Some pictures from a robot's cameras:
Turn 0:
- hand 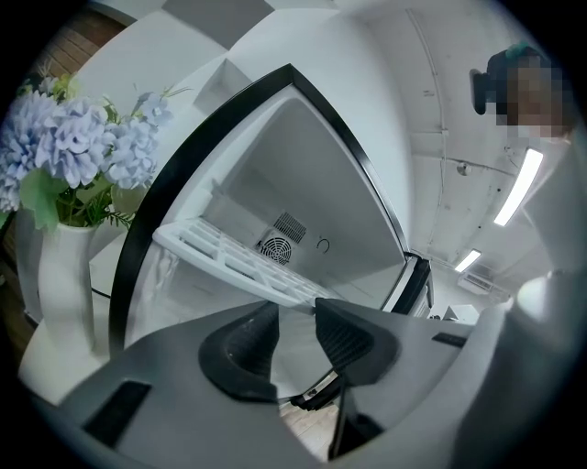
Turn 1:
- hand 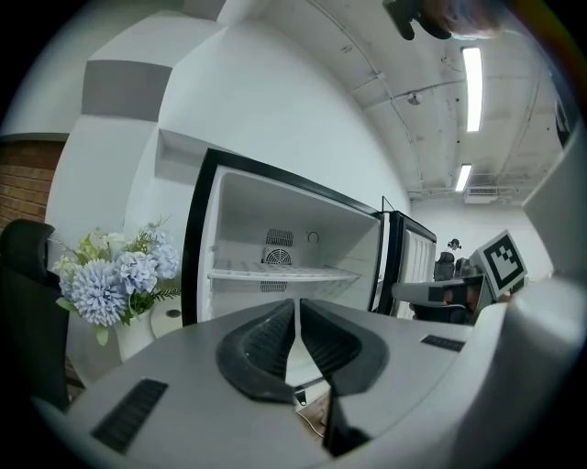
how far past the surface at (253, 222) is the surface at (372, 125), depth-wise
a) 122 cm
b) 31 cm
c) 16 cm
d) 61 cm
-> a
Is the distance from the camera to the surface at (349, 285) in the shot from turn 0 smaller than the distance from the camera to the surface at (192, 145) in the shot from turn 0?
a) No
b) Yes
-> a
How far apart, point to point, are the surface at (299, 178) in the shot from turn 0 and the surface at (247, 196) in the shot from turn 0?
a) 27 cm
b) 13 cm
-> b
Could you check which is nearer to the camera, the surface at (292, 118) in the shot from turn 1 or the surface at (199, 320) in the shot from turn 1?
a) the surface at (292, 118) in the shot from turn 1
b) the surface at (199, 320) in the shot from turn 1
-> b
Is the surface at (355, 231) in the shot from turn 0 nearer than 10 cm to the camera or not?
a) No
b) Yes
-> a
